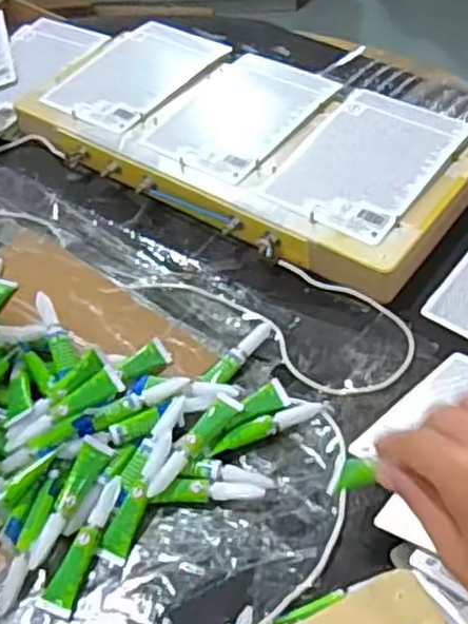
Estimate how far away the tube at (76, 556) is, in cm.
45.1
